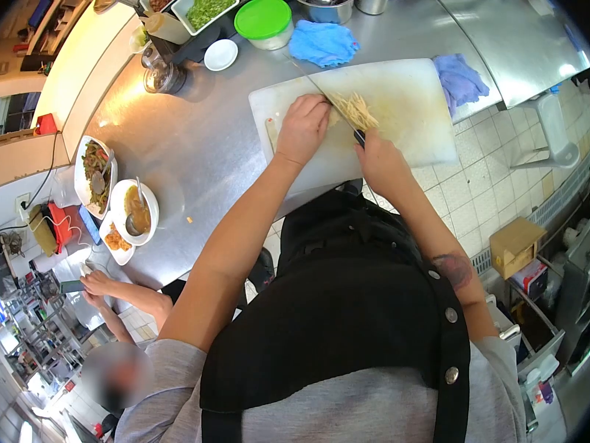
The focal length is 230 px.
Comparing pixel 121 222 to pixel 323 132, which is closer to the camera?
pixel 323 132

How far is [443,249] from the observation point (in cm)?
25.8

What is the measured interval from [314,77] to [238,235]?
306 millimetres

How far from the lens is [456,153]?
33.9 cm

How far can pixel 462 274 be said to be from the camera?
0.802ft

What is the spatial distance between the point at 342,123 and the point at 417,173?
3.214 ft

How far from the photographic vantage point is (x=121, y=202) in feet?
1.569

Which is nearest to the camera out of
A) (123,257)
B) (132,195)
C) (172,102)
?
(172,102)

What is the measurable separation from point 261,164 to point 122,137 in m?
0.417

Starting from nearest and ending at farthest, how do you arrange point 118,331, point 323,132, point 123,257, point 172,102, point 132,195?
point 323,132, point 172,102, point 132,195, point 123,257, point 118,331

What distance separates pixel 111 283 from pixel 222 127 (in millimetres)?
639

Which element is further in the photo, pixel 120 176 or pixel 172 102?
pixel 120 176

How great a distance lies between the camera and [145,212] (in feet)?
1.581

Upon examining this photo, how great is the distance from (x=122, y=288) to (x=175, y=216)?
37.8cm

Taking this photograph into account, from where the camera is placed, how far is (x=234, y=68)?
0.371 m

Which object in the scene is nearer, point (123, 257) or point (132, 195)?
point (132, 195)

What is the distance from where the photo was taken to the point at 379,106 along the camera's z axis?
346mm

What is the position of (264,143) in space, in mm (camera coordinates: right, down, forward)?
(-56, -145, 403)

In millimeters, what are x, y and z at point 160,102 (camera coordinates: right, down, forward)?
(-313, -286, 414)

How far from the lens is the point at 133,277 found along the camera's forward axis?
0.599m

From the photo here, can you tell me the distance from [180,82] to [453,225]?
1.482m

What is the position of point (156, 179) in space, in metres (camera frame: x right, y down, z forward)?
(-0.338, -0.106, 0.478)

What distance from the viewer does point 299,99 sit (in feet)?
1.067
